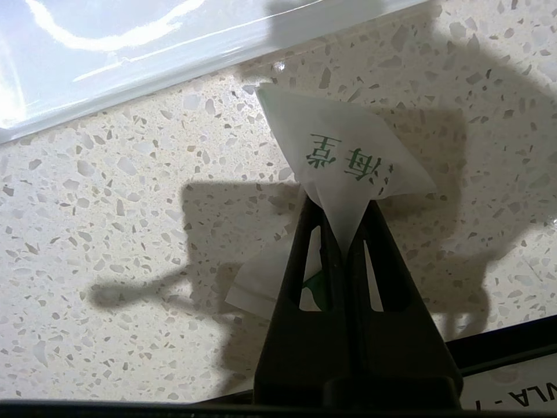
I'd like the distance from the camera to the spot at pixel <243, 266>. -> That's 5.7 in.
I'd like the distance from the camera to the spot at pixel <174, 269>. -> That's 5.8 in.
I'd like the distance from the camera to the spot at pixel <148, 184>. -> That's 5.3 in.
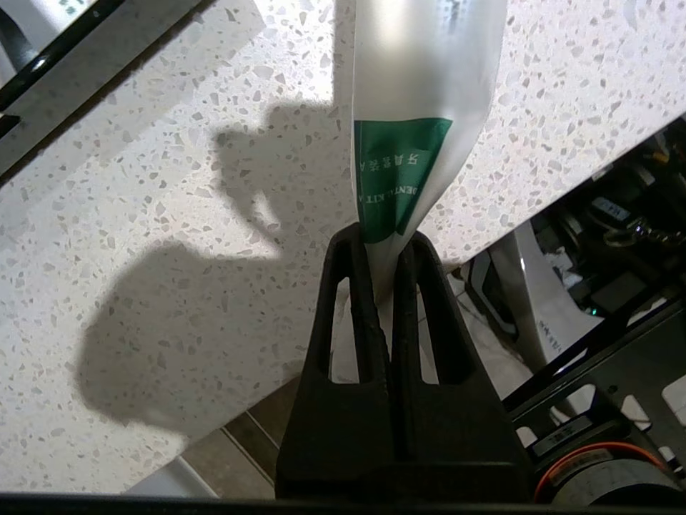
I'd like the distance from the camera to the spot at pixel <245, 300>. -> That's 8.3 in.
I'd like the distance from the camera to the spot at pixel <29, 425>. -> That's 8.8 in.
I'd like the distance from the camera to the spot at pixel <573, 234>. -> That's 35.0 in.
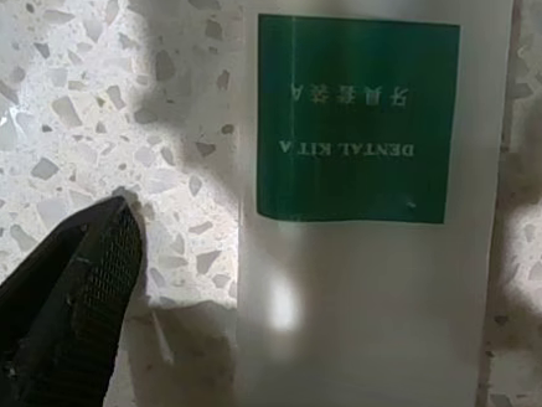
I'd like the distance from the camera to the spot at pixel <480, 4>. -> That's 4.3 in.
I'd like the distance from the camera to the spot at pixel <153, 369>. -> That's 5.5 in.
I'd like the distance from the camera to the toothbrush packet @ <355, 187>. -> That's 4.6 in.
